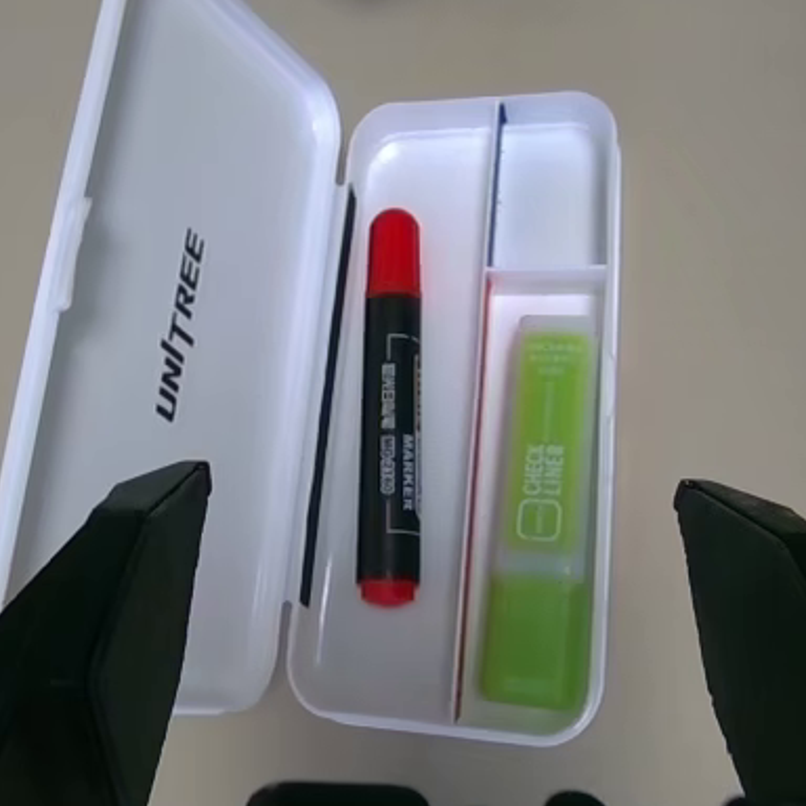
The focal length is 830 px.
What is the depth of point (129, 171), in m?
0.208
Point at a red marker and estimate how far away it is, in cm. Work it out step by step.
Pixel: (389, 454)
Endpoints: (387, 605), (391, 211)
Size in the image = √((391 - 387)² + (605 - 211)²) = 394 px
Physical size ≈ 12.4 cm
Depth = focal length × physical size / size in the image = 830 × 12.4 / 394 = 26.1 cm
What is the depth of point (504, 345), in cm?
25.1
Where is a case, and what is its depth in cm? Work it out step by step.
Pixel: (198, 334)
Endpoints: (35, 307), (614, 422)
Size in the image = √((614 - 35)² + (422 - 307)²) = 590 px
Physical size ≈ 15.1 cm
Depth = focal length × physical size / size in the image = 830 × 15.1 / 590 = 21.2 cm
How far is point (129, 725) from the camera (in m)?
0.087
